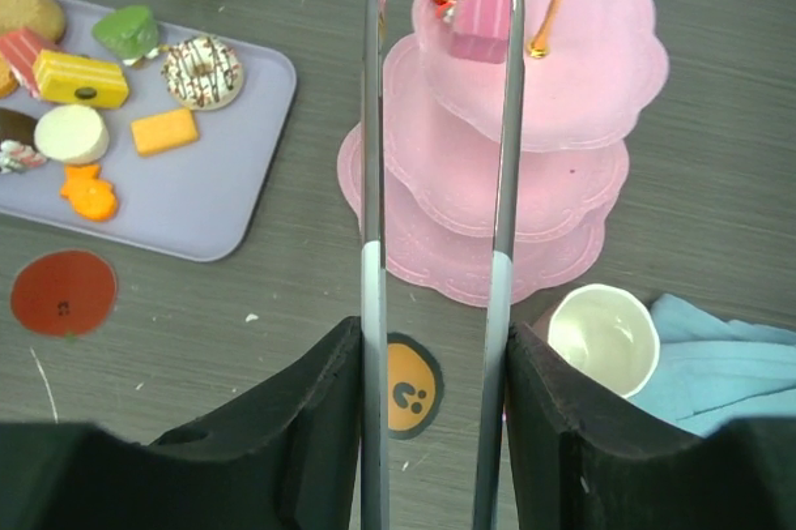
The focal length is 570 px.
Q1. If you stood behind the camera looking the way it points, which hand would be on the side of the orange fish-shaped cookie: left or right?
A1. left

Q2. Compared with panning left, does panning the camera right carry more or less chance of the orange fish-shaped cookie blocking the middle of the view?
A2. less

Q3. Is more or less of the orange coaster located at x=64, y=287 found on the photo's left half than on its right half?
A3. more

